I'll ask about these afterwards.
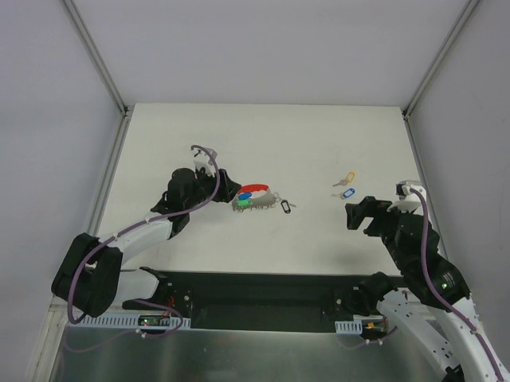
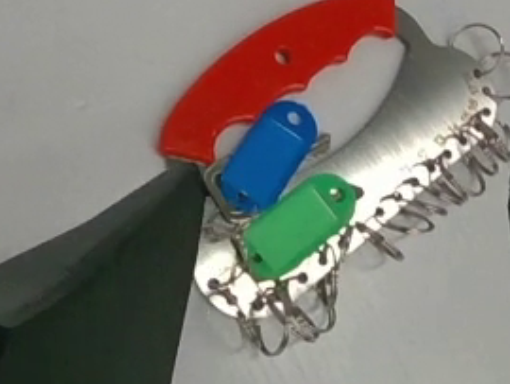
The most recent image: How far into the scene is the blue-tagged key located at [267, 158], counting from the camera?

Roughly 26.9 cm.

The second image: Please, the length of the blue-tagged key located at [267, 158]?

Estimated 4.8 cm.

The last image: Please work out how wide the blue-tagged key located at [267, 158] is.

Around 2.3 cm, I'd say.

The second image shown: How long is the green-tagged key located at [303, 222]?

My estimate is 4.7 cm.

